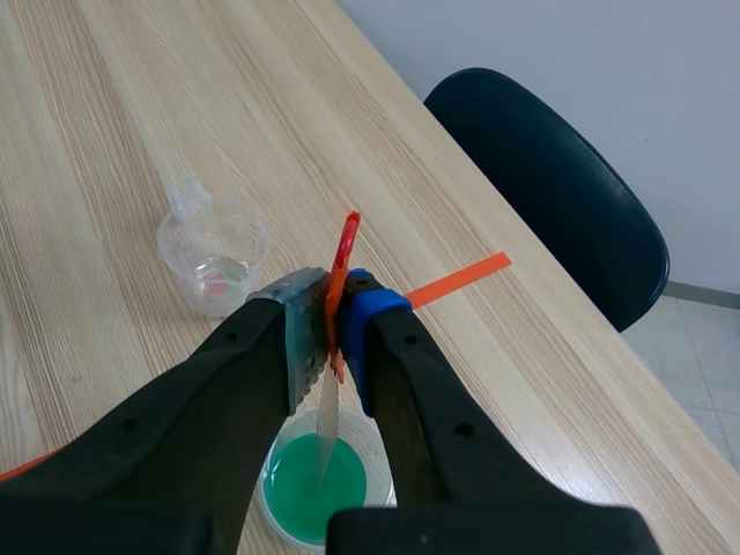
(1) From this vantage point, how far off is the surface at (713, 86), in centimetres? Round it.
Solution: approx. 93 centimetres
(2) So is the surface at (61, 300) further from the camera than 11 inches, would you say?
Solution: yes
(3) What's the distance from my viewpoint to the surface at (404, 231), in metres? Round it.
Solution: approx. 0.54 metres
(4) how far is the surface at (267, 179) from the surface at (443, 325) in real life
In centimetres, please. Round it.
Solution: approx. 27 centimetres
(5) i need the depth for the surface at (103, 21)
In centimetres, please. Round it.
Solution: approx. 62 centimetres
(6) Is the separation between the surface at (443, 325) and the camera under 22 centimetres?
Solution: no
